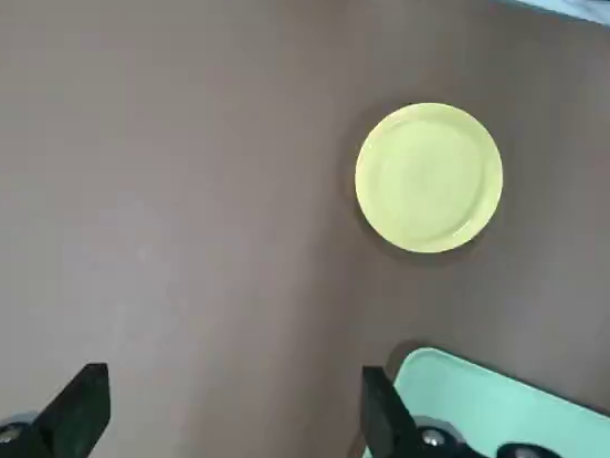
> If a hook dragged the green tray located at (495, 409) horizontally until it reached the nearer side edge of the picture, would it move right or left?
right
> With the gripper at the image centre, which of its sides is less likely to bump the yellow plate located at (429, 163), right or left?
left
